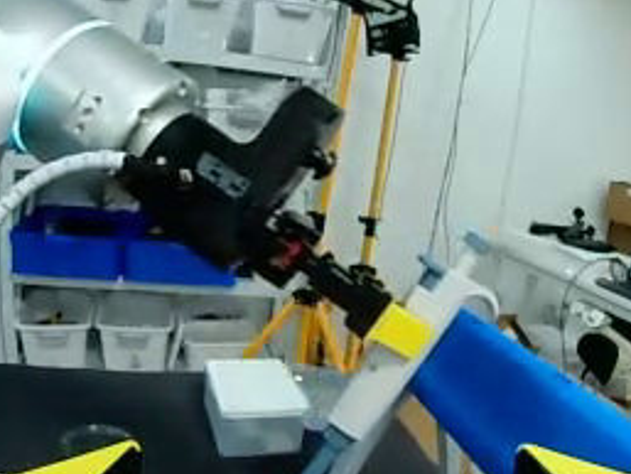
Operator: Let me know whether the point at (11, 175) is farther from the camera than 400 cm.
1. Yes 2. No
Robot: 2
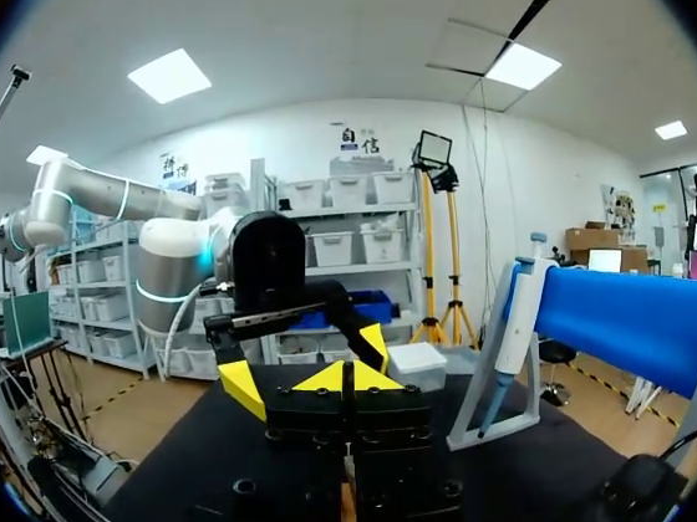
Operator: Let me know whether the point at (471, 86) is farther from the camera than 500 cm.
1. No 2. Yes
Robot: 1
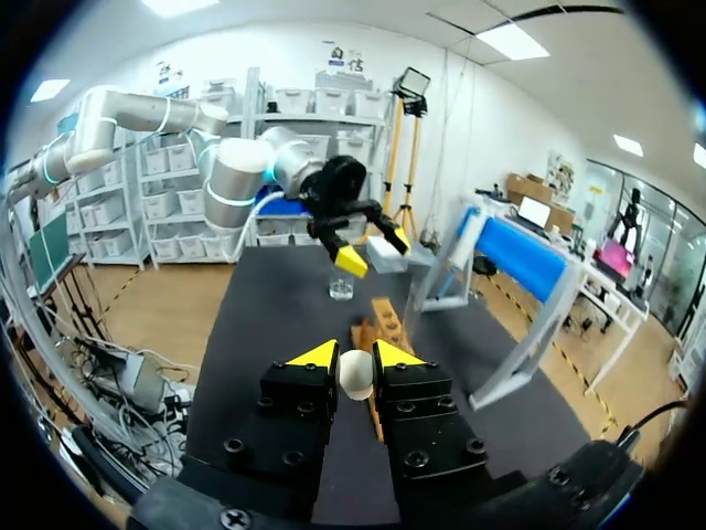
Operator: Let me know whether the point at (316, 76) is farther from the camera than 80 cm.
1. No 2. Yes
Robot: 2
